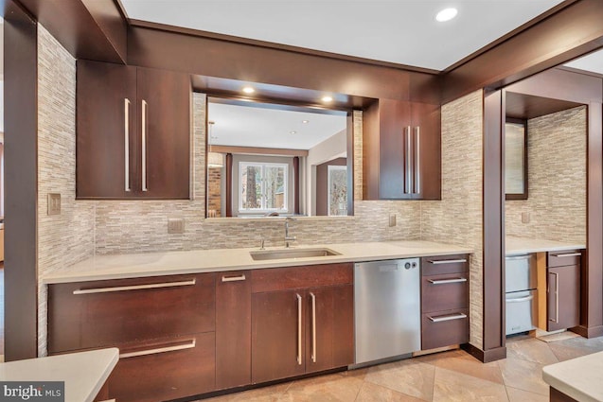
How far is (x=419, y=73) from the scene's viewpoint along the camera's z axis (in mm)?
2571

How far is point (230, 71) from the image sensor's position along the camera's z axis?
2077 mm

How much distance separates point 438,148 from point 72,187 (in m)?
2.82

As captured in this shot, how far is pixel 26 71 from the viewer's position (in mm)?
1432

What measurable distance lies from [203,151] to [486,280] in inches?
96.5

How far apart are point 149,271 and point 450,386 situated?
6.88 feet

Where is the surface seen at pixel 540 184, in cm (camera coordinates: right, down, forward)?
(253, -17, 307)

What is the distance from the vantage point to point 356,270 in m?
2.09

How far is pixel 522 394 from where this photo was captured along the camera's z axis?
74.3 inches

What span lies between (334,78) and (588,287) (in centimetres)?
296

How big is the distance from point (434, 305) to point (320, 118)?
3047mm

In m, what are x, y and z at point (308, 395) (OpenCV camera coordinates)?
(0.04, 1.27, 1.89)

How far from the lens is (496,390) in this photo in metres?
1.94

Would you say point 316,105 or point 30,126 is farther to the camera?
point 316,105

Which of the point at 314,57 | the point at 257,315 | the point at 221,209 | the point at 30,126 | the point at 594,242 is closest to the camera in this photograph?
the point at 30,126

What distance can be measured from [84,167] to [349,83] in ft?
6.49

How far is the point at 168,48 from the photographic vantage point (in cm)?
197

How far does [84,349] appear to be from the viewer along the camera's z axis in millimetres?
1601

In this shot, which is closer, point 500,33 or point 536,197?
point 500,33

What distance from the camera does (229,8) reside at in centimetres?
174

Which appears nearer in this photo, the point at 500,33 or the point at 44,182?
the point at 44,182

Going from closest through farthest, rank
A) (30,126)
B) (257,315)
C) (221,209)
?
(30,126), (257,315), (221,209)

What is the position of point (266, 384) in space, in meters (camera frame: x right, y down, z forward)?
(-0.24, 1.26, 1.99)
